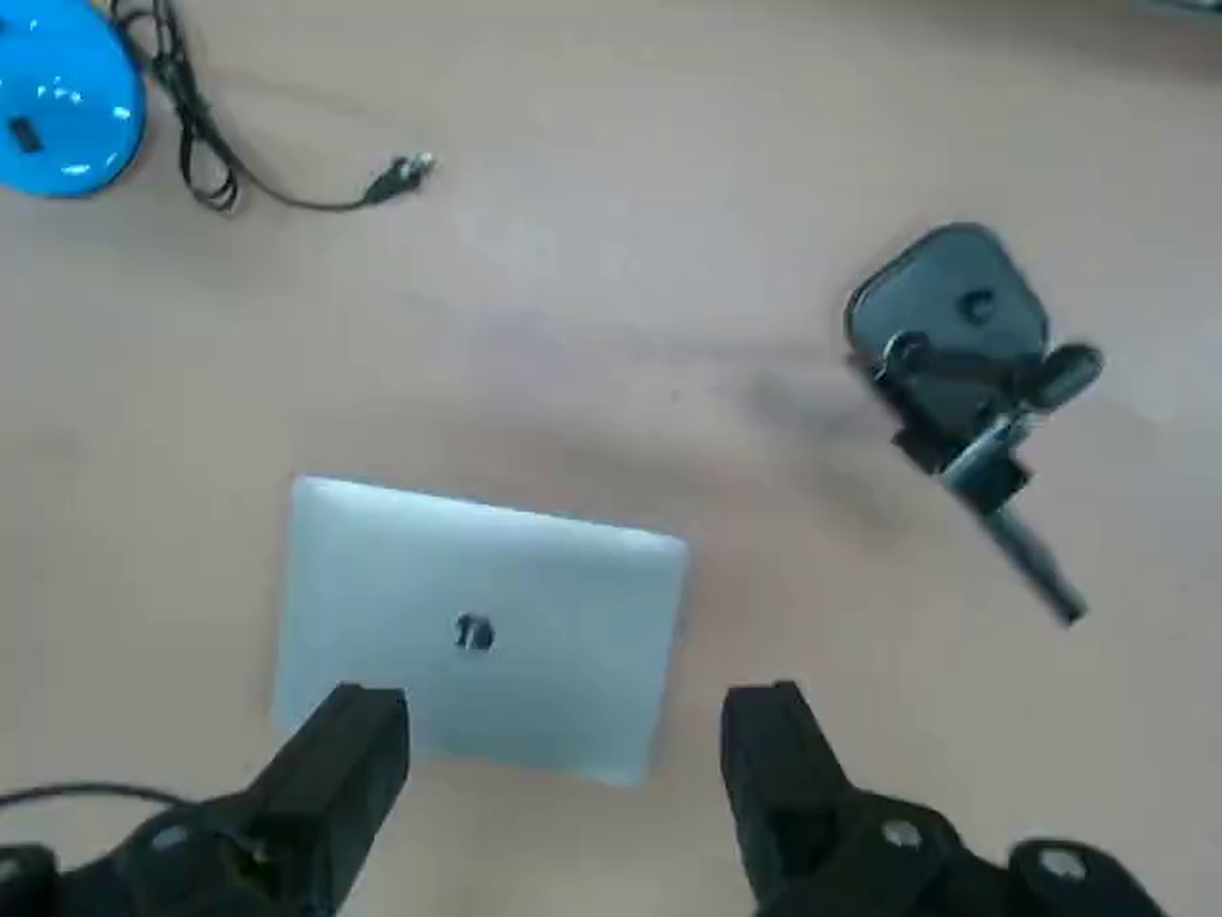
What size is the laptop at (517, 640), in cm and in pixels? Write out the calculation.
Physical size ≈ 30.4 cm
Endpoints: (282, 601), (667, 666)
Size in the image = √((667 - 282)² + (666 - 601)²) = 390 px
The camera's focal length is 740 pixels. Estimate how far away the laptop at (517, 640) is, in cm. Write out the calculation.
Distance from the camera = focal length · physical size / size in the image = 740 · 30.4 / 390 = 57.7 cm
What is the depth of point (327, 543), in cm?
56.5
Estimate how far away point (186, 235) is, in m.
0.535
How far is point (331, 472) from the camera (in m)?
0.563
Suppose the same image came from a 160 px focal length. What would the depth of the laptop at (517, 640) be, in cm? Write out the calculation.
Distance from the camera = focal length · physical size / size in the image = 160 · 30.4 / 390 = 12.5 cm
